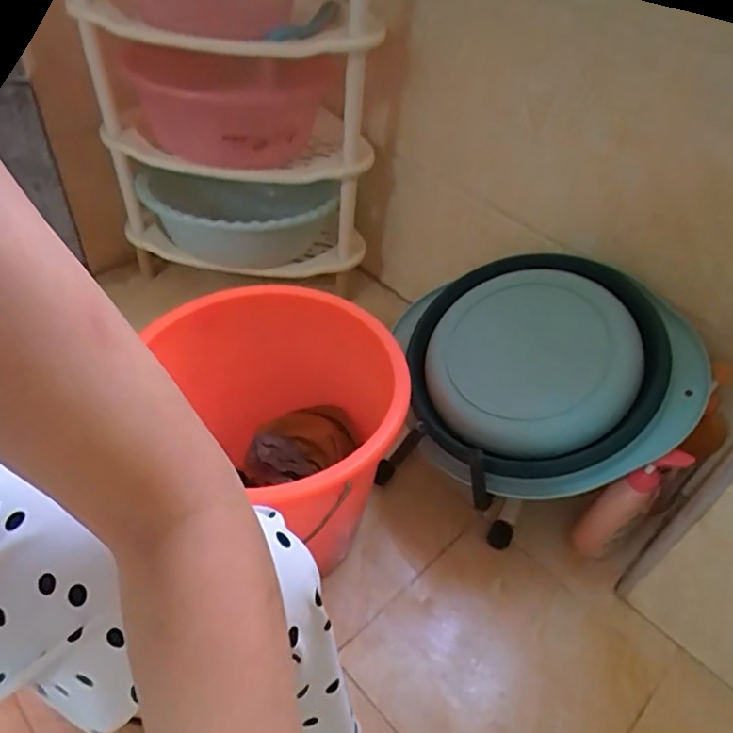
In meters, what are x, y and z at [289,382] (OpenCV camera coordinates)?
(-0.104, 0.022, 0.783)

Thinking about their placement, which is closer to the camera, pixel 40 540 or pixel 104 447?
pixel 104 447

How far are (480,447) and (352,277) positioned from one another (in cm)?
61.1

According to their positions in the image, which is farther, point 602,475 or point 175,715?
point 602,475

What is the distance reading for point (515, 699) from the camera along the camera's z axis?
70.4cm

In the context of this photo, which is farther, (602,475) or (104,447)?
(602,475)

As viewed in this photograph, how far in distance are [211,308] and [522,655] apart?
0.61 m

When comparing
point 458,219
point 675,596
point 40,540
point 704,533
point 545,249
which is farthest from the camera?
point 458,219

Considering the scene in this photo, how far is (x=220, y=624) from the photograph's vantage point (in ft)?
0.79

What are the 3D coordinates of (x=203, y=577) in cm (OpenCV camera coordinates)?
(-6.8, 8.8, 24.2)

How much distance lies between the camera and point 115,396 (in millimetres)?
223

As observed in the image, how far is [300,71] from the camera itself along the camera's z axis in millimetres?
971

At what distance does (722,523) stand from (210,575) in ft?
2.00

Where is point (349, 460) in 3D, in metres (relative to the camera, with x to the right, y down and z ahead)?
(-0.017, 0.092, 0.565)

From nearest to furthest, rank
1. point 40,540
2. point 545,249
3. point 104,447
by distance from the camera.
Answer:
point 104,447 → point 40,540 → point 545,249

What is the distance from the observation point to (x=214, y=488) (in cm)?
25.9

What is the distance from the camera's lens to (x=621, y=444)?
69.6 cm

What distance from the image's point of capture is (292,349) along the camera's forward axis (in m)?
0.76

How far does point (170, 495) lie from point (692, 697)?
768 millimetres

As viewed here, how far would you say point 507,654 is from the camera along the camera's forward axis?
2.444ft

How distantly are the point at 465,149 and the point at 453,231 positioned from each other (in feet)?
0.48

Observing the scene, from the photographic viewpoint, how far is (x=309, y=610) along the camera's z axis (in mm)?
339

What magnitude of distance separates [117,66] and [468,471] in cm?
81.8
